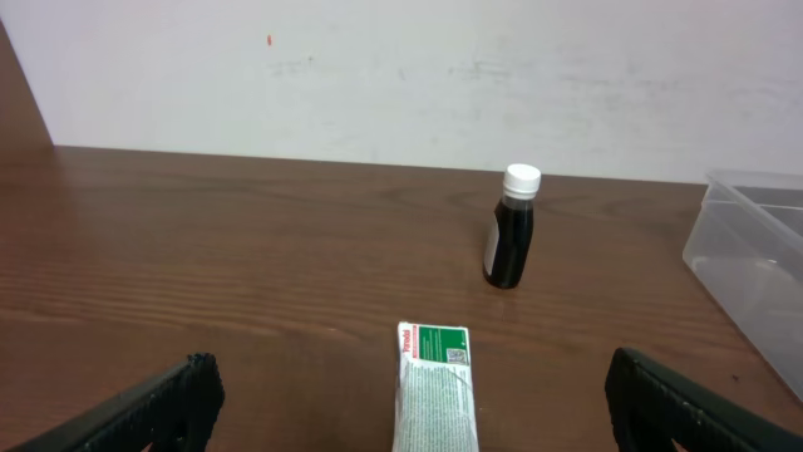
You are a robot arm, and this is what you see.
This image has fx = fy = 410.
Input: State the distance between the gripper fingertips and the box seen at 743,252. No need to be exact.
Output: 40 cm
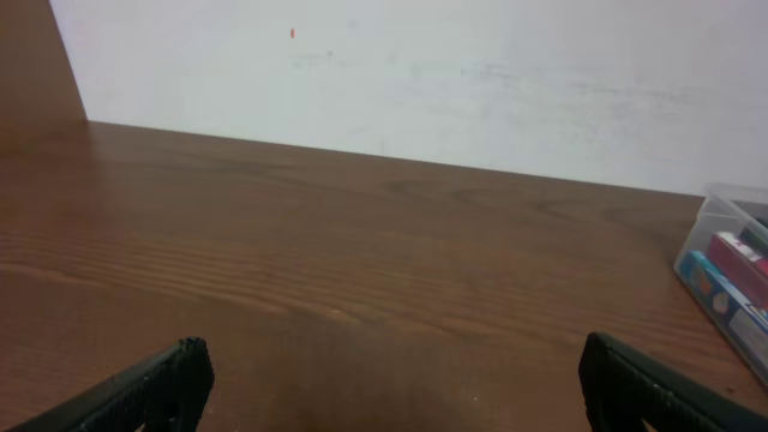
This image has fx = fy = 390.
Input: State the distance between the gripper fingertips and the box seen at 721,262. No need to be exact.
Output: 42 cm
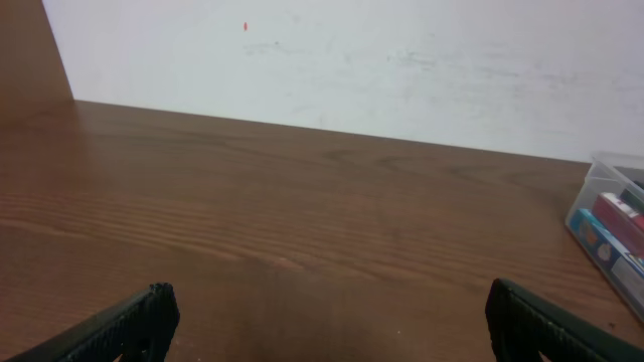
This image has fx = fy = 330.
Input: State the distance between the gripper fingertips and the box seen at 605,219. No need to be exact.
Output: 43 cm
